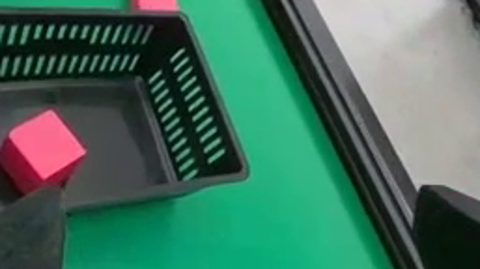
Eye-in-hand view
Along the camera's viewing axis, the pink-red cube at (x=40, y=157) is 29.0 centimeters out.
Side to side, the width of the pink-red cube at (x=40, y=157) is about 3.8 centimeters.
